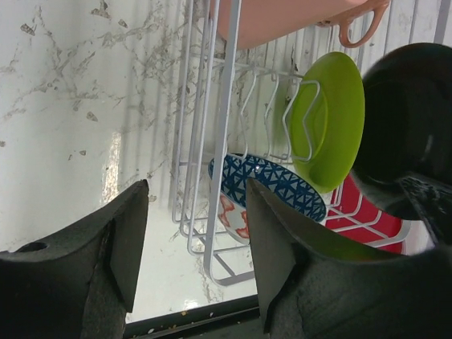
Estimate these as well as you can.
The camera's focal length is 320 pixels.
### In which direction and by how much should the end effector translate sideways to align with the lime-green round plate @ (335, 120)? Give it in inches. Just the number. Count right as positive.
+4.9

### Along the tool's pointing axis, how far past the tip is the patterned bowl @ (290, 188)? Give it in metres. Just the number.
0.096

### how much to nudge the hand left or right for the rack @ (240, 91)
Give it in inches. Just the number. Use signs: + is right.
+2.0

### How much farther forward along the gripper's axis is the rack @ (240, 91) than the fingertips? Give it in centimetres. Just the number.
20.4

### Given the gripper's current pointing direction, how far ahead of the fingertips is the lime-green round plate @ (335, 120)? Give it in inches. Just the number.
4.7

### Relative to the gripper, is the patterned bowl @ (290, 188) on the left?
no

